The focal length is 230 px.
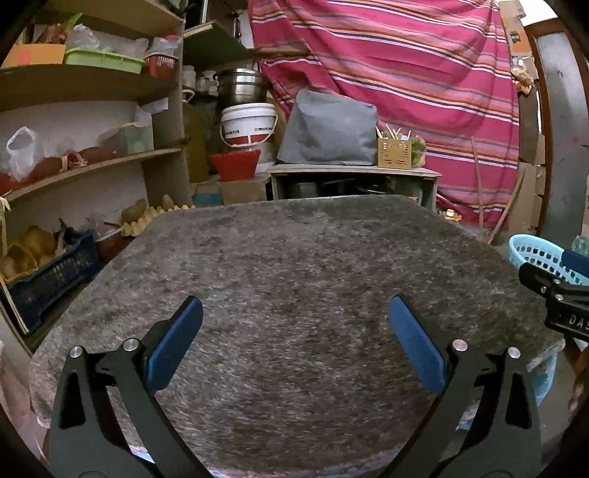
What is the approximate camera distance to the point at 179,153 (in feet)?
2.728

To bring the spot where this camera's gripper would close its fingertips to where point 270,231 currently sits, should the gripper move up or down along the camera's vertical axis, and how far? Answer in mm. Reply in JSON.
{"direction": "up", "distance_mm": 42}

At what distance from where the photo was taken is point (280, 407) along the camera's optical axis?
0.130m

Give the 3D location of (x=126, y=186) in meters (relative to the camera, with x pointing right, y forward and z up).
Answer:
(-0.745, 0.795, 0.214)

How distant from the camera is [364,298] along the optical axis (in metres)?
0.239

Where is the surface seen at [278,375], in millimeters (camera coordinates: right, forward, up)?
(-13, 159, -114)

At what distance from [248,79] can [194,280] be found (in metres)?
1.105

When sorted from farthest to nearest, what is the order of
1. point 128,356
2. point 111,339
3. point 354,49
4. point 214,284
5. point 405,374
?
point 354,49, point 214,284, point 111,339, point 405,374, point 128,356

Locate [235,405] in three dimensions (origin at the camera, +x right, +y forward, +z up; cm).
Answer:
(-4.4, 13.1, -12.8)

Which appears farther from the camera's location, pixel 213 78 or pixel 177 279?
pixel 213 78

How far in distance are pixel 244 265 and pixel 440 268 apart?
0.933ft

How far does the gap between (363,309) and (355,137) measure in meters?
0.887

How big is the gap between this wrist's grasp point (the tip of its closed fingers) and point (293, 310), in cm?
11.3

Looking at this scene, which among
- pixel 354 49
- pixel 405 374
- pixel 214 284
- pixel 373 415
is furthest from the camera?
pixel 354 49

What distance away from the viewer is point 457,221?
103.6 centimetres

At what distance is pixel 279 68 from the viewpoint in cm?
110.9

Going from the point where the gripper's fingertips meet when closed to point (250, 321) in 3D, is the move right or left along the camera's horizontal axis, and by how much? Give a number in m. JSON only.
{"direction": "left", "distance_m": 0.044}

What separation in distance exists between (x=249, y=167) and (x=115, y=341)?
887mm

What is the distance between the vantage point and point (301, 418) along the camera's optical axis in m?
0.121

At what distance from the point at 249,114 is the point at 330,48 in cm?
64.6

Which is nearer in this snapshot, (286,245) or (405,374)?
(405,374)

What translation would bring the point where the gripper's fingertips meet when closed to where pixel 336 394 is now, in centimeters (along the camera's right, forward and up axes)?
(3.2, 0.7, -8.5)

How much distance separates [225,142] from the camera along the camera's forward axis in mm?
1098

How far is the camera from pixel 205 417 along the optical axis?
0.387ft

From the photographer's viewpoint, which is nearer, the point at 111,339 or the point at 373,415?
the point at 373,415

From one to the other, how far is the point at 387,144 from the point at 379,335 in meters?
0.894

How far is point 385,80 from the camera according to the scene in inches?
40.01
